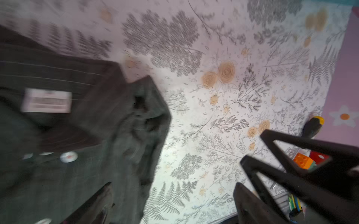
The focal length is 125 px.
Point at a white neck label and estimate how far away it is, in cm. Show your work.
Pixel: (46, 100)
Edges: (45, 112), (47, 90)
Apparent size = √((47 - 45)² + (112 - 90)²) = 22 px
True size ≈ 2.2 cm
Distance = focal length × true size / apparent size = 125 × 2.2 / 22 = 12.5 cm
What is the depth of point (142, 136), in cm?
20.5
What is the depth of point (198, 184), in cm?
28.9
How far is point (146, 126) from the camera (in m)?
0.206
